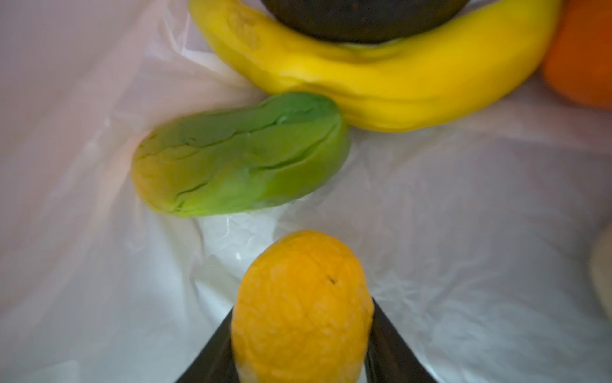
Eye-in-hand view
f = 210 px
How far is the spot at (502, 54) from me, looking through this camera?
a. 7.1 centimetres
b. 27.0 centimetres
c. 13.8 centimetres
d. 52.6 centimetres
a
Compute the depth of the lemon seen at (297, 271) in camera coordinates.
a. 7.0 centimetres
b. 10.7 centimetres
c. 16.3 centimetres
a
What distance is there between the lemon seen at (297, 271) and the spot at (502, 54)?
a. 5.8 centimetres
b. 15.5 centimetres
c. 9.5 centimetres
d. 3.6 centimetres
c
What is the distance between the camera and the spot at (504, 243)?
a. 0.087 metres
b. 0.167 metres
a
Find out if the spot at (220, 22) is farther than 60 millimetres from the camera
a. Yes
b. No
a
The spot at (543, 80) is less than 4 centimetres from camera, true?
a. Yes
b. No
b
